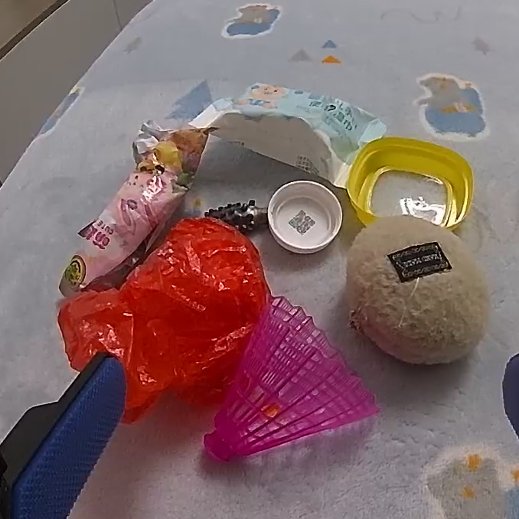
The real-world width of the felt ball near <416, 288> is close to 0.063 m.
In this image, the depth of the pink shuttlecock near <293, 387> is roughly 0.174 m.
The felt ball near <416, 288> has a depth from the camera of 0.191 m.
